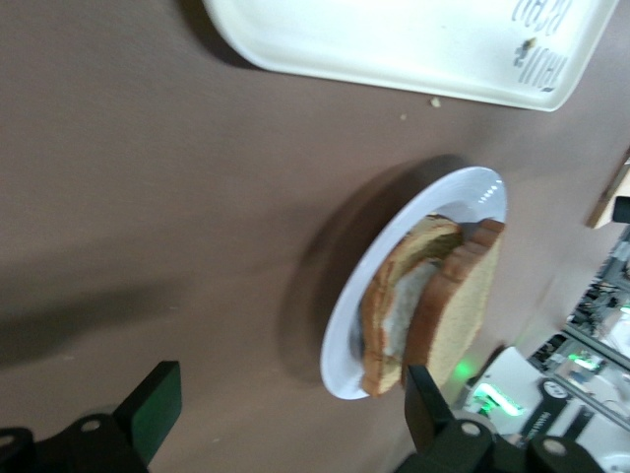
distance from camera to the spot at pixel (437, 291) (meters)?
approx. 0.260 meters
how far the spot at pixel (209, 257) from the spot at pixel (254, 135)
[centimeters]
approx. 6.7 centimeters
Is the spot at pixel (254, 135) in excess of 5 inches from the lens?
yes
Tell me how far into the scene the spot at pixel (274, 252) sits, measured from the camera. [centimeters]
approx. 22.8 centimeters
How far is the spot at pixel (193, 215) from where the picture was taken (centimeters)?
approx. 18.1 centimeters
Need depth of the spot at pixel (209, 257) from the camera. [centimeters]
approx. 19.9 centimeters
